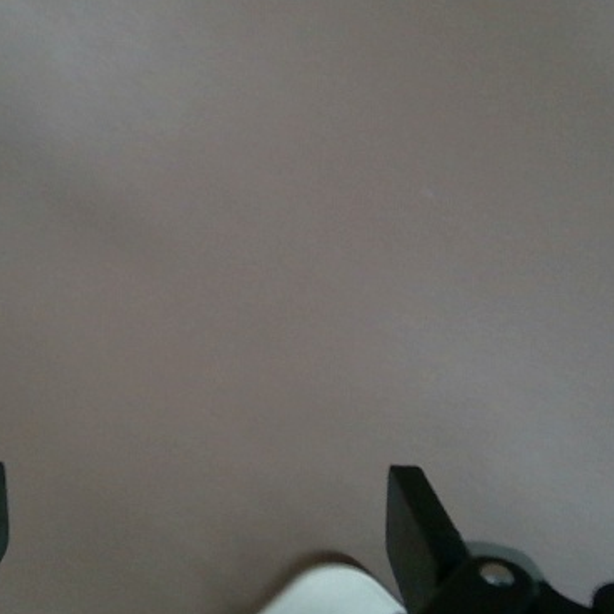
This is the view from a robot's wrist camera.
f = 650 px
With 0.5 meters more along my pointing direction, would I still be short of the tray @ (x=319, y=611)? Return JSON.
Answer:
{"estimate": false}
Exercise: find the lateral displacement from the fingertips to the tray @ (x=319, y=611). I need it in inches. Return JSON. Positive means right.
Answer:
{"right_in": 2.4}
